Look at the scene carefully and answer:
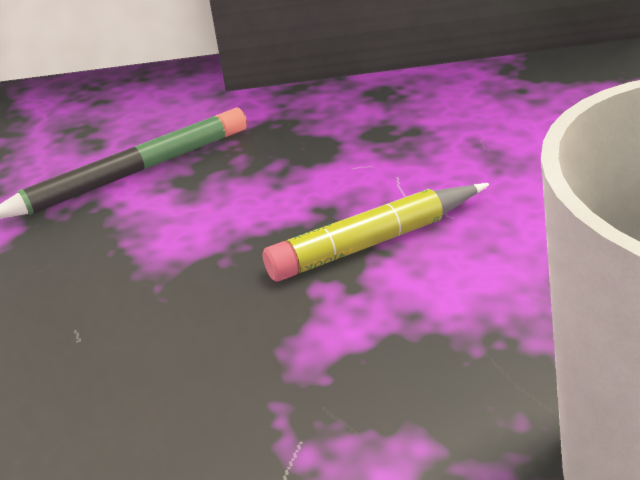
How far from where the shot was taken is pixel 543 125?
0.332 metres

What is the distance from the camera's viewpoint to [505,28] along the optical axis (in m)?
0.386

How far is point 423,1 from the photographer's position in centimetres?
37.5

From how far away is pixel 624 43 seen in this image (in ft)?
1.290

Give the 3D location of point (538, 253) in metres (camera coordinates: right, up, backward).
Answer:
(0.073, -0.005, -0.261)

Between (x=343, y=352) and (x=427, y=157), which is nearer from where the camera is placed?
(x=343, y=352)

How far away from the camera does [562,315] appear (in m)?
0.148

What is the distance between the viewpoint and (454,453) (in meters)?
0.198

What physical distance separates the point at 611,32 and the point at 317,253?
0.747ft

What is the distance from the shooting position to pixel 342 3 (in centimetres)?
37.1

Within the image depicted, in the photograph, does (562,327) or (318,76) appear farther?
(318,76)

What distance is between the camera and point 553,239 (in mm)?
141

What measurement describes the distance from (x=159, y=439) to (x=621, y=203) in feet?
0.435

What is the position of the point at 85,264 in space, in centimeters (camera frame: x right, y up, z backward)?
(-8.5, -0.9, -28.1)

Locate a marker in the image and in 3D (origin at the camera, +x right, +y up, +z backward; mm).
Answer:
(363, 230), at (15, 3, -265)

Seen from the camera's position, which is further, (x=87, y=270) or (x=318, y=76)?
(x=318, y=76)

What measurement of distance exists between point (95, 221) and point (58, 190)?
2.2cm

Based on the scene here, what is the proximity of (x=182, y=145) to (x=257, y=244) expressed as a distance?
78mm
